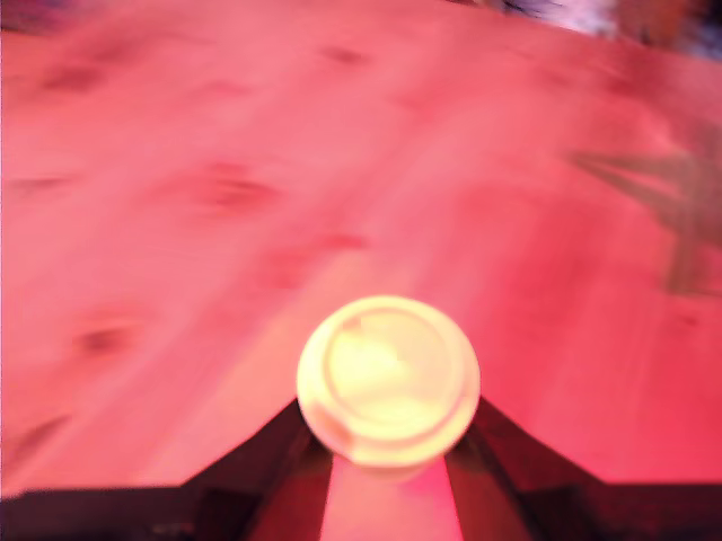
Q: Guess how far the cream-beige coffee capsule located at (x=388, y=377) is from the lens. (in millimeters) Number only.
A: 94
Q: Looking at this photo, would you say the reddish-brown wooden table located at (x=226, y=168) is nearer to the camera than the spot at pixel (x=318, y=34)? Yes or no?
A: yes
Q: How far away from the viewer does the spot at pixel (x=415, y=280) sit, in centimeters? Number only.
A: 29.4
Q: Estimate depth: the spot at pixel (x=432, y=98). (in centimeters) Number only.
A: 42.3
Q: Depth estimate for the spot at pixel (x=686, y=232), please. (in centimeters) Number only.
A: 31.8
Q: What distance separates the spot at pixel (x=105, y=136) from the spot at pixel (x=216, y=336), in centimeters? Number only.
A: 21.6
